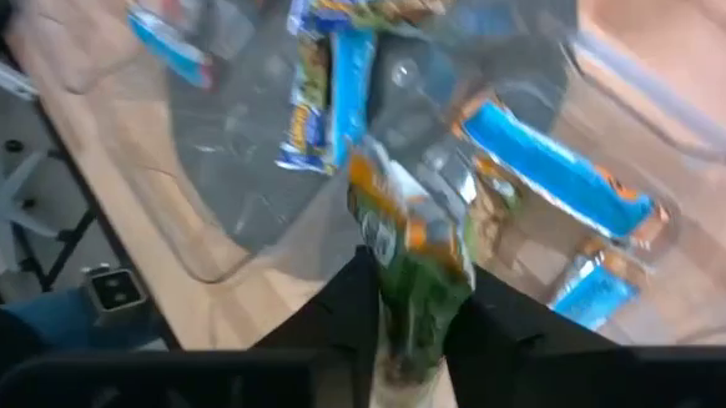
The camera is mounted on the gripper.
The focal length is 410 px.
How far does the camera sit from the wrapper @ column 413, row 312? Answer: Seen from the camera, the wrapper @ column 413, row 312 lies at a depth of 3.3 inches.
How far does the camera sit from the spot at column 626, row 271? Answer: Seen from the camera, the spot at column 626, row 271 lies at a depth of 9.3 inches.
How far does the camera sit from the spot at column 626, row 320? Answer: Seen from the camera, the spot at column 626, row 320 lies at a depth of 9.4 inches.
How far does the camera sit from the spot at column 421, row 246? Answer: Seen from the camera, the spot at column 421, row 246 lies at a depth of 3.1 inches.
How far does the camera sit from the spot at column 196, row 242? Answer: Seen from the camera, the spot at column 196, row 242 lies at a depth of 15.9 inches.
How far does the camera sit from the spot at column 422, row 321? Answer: Seen from the camera, the spot at column 422, row 321 lies at a depth of 3.3 inches.
